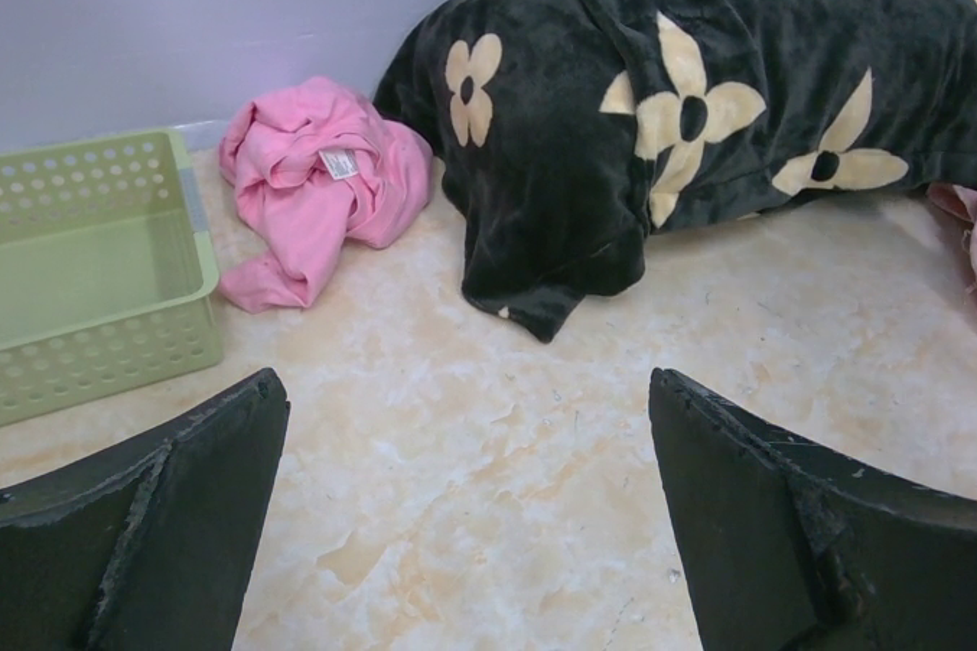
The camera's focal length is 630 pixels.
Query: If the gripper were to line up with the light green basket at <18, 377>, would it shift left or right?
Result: left
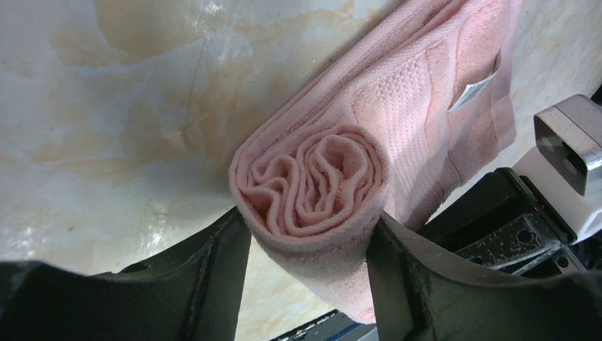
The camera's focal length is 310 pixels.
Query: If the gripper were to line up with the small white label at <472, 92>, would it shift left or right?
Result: right
